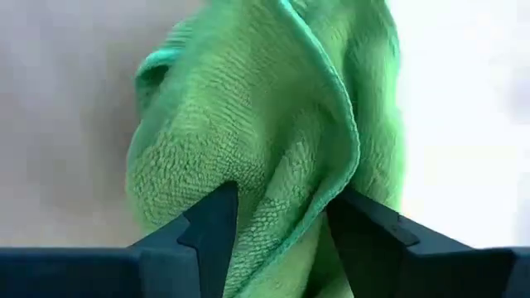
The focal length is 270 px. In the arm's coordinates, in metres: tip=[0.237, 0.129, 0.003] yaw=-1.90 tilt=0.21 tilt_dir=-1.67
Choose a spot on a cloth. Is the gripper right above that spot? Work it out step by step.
Cloth: pixel (273, 141)
Where the gripper would land: (289, 193)
Offset right in the image ≈ -0.008 m
Offset up in the image ≈ 0.023 m
Image right, in the arm's axes = (cos(yaw), sin(yaw)) = (cos(-1.90), sin(-1.90)) = (-0.323, -0.946)
Image up, in the arm's axes = (-sin(yaw), cos(yaw)) = (0.946, -0.323)
Move = offset right * image right + offset up * image up = -0.008 * (-0.323, -0.946) + 0.023 * (0.946, -0.323) = (0.024, 0.000) m
Goal = tip + move = (0.237, 0.129) + (0.024, 0.000) = (0.261, 0.129) m
Length of the move = sqrt(0.024^2 + 0.000^2) = 0.024 m
Lined up (within 0.02 m)? 0.024 >= 0.02, so no
